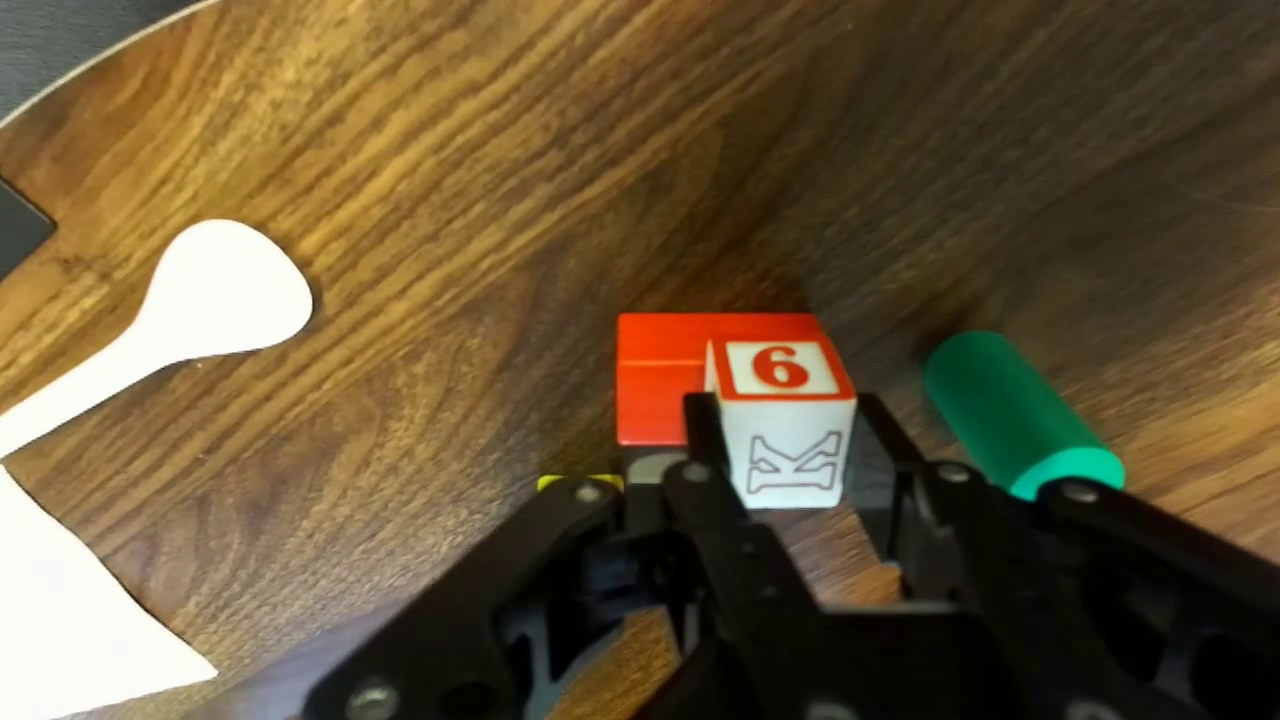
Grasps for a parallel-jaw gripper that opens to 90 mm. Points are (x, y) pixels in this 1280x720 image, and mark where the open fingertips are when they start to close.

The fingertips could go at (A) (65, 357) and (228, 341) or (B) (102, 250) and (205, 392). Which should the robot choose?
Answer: B

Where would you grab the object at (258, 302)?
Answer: [[86, 302], [205, 388]]

